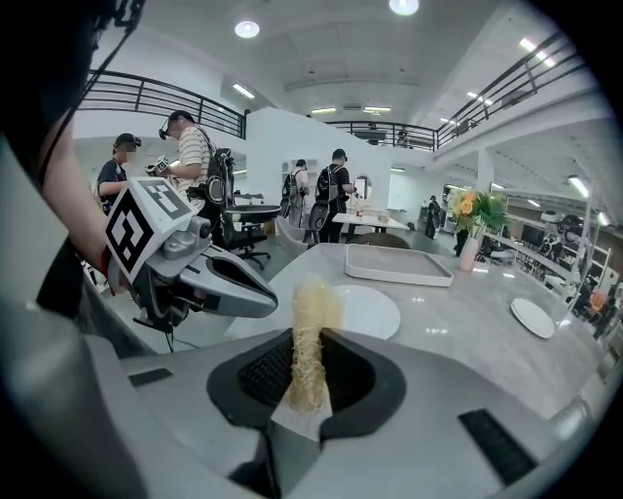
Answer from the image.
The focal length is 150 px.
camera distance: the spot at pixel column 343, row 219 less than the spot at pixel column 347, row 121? yes
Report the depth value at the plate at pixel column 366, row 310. Its depth is about 25 centimetres.
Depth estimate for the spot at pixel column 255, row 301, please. About 14 centimetres.
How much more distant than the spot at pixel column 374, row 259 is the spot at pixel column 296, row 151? Looks like 270 centimetres.
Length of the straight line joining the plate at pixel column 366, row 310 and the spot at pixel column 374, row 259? approx 25 centimetres
